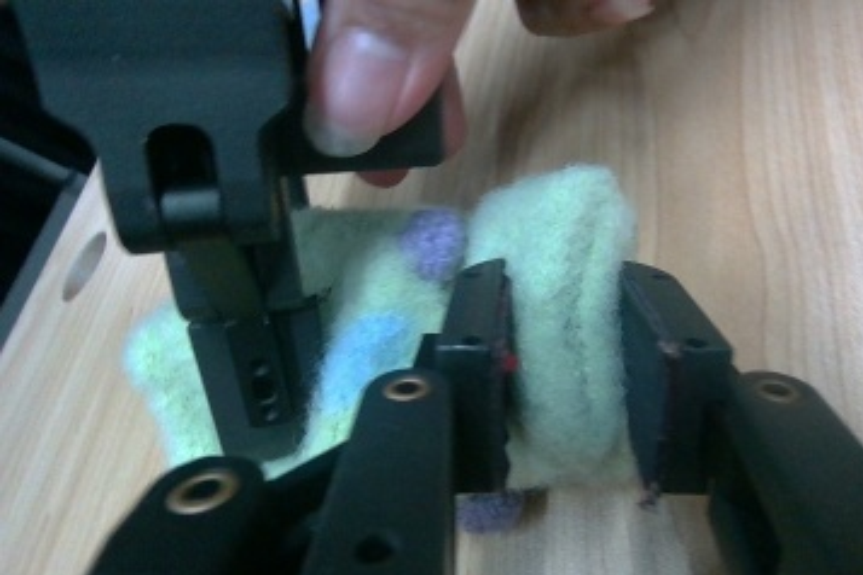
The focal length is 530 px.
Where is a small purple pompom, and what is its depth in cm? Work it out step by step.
Location: (431, 240)
Endpoints: (402, 245), (462, 245)
Size in pixels = 462 − 402 = 60 px
True size ≈ 1.2 cm
Distance = focal length × true size ÷ size in pixels = 530 × 1.2 ÷ 60 = 10.6 cm
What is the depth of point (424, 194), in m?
0.17
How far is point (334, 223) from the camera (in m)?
0.11
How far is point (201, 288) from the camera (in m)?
0.09
